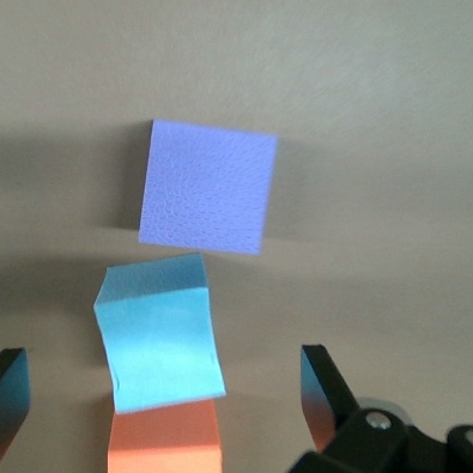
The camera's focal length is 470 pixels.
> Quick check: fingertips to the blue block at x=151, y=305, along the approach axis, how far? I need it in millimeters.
53 millimeters
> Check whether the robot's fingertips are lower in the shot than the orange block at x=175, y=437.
no
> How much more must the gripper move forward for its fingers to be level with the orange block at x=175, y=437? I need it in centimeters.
8.9 centimeters
